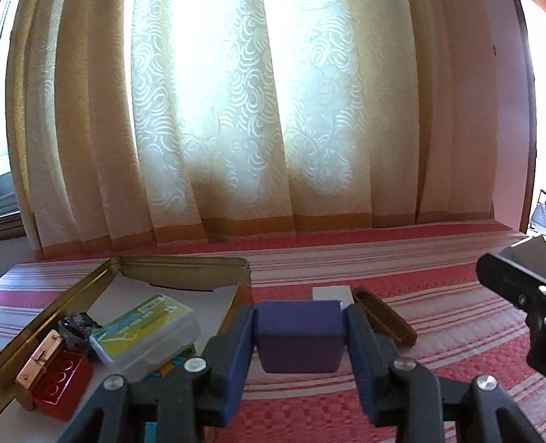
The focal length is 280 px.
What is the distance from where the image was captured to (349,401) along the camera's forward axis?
6.68 inches

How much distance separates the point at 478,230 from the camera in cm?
48.6

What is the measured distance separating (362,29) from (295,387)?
57.5 cm

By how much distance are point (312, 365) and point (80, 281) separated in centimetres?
28.3

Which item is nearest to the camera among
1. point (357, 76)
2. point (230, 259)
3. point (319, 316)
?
point (319, 316)

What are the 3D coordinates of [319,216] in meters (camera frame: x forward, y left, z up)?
(0.510, -0.085, 0.010)

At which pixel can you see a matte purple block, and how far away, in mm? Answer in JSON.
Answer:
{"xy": [300, 333], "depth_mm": 103}

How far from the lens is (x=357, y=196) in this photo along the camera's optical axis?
19.46 inches

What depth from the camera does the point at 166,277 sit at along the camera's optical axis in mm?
329

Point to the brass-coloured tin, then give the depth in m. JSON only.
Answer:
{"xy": [180, 264], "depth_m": 0.322}

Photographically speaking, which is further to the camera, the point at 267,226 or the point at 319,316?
the point at 267,226

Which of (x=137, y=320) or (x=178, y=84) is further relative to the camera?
(x=178, y=84)

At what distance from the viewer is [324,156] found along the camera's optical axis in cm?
46.7

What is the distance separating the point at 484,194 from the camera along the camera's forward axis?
0.528 m

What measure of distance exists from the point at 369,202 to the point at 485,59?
44.7cm

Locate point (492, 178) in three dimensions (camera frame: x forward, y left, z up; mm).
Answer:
(512, -518, 115)

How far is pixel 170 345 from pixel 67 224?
435mm

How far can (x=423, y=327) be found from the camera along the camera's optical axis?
0.239 meters

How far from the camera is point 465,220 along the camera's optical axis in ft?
1.785
